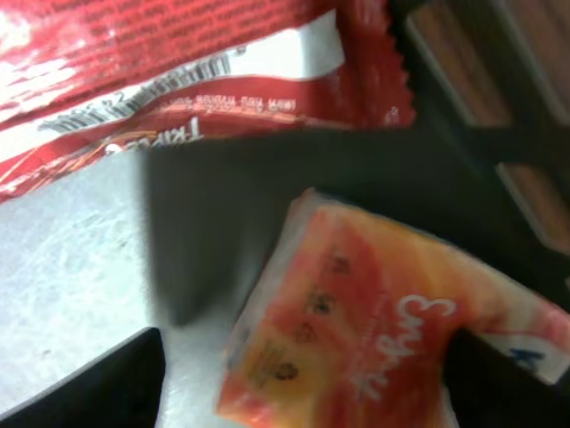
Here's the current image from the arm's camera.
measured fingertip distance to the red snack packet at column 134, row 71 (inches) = 2.8
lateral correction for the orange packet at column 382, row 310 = right
